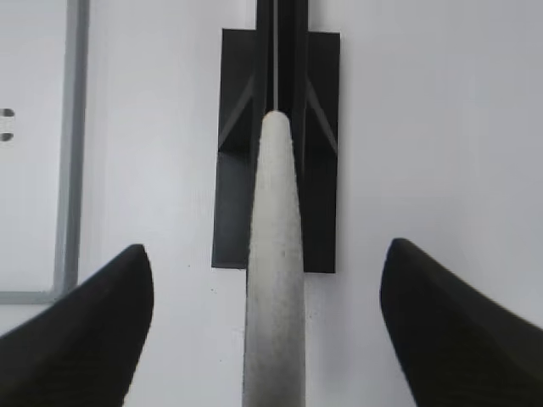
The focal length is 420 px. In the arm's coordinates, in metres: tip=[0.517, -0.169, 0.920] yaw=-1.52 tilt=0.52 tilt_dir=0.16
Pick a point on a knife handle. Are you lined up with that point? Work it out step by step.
Knife handle: at (273, 271)
Going straight down, the gripper lands at: (270, 271)
Offset right in the picture ≈ 0.001 m
Offset up in the picture ≈ 0.000 m
Picture right, in the arm's axes = (cos(yaw), sin(yaw)) = (cos(-1.52), sin(-1.52)) = (0.051, -0.999)
Picture up, in the arm's axes = (-sin(yaw), cos(yaw)) = (0.999, 0.051)
Move = offset right × picture right + offset up × picture up = 0.001 × (0.051, -0.999) + 0.000 × (0.999, 0.051) = (0.000, -0.001) m
New position = tip + move = (0.517, -0.169) + (0.000, -0.001) = (0.517, -0.170) m
Length of the move = √(0.000² + (-0.001)²) = 0.001 m
Lined up (within 0.02 m)? 0.001 < 0.02, so yes
